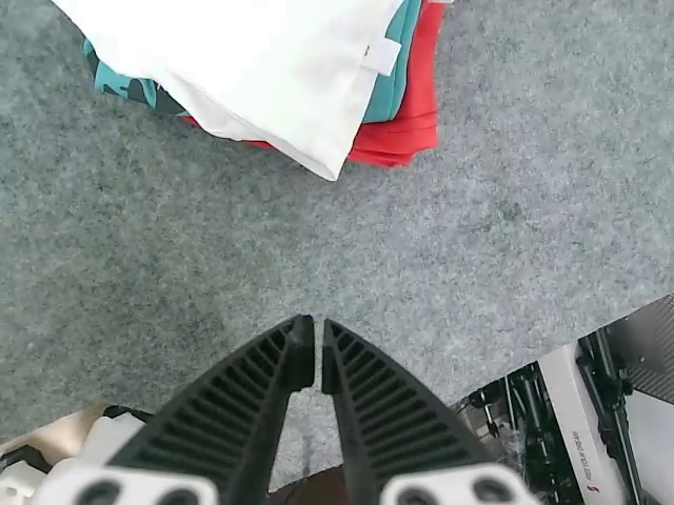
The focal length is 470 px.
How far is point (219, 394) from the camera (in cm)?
9.7
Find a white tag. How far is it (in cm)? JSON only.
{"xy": [380, 58], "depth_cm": 19.9}
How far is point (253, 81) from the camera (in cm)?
19.1
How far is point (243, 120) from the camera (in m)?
0.194
